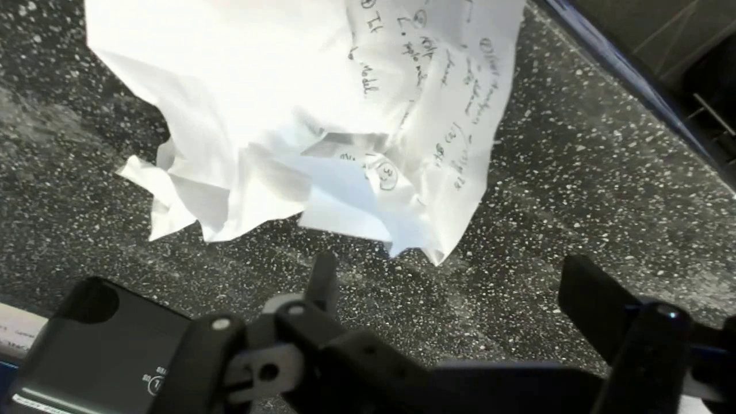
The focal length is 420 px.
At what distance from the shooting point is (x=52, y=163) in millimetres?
273

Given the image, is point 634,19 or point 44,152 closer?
point 44,152

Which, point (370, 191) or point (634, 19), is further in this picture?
point (634, 19)

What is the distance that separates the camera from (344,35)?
7.56 inches

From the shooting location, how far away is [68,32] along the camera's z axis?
211mm

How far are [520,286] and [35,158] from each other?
1.106 feet

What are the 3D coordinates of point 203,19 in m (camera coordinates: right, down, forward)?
(-0.075, -0.086, 0.191)

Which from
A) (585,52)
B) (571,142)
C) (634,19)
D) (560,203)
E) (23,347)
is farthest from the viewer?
(634,19)

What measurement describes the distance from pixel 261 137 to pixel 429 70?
95 mm

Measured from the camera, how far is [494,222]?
26.3 centimetres

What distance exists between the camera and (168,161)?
233 millimetres

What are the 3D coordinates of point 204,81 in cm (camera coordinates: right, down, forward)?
(-8.1, -6.3, 20.6)

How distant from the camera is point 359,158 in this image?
0.219m

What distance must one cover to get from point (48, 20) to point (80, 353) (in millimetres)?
255

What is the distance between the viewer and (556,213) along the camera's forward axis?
0.253 m

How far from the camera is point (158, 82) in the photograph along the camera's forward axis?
20.0cm

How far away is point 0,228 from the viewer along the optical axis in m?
0.326

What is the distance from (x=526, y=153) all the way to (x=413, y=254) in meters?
0.105

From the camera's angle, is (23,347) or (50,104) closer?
(50,104)

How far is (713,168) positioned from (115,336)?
0.434m

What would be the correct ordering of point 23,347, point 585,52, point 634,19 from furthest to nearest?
point 634,19, point 23,347, point 585,52

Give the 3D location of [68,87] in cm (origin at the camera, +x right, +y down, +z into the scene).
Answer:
(-16.6, -6.8, 23.3)

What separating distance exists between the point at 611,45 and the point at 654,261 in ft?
0.487
